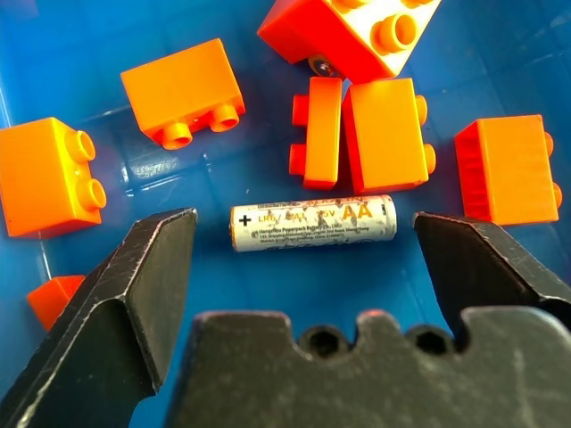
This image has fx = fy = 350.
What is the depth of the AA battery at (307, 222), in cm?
10.1
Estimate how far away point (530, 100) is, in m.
0.12
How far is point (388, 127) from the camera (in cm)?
9.9
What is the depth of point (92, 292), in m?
0.06
